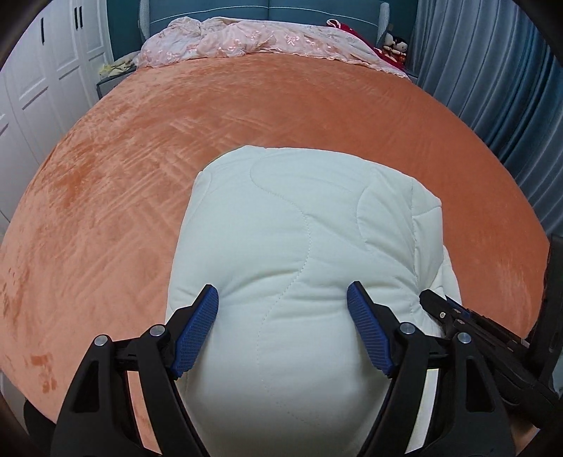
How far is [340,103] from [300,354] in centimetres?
60.0

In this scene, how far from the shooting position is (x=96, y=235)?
23.3 centimetres

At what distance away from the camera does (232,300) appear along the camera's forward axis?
4.54 inches

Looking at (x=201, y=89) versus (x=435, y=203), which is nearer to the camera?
(x=435, y=203)

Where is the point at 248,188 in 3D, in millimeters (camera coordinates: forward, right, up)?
(160, -25, 30)

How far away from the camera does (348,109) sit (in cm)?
49.4

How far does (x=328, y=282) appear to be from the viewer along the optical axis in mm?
120

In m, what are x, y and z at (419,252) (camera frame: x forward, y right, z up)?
(0.166, 0.124, -0.022)

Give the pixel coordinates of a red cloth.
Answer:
[355, 33]

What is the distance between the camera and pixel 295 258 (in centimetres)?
12.5

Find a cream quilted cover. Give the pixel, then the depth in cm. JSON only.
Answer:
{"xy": [299, 210], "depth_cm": 14.5}

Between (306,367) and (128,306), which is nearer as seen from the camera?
(306,367)

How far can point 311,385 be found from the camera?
0.089 metres

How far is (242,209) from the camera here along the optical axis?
5.83 inches

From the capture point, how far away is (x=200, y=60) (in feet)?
2.727

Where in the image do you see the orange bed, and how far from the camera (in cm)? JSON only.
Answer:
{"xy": [246, 105], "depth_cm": 46.0}

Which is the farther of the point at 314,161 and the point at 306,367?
the point at 314,161

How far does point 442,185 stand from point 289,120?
350 millimetres

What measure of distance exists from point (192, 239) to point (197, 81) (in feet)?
2.410

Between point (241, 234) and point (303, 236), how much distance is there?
3.8cm
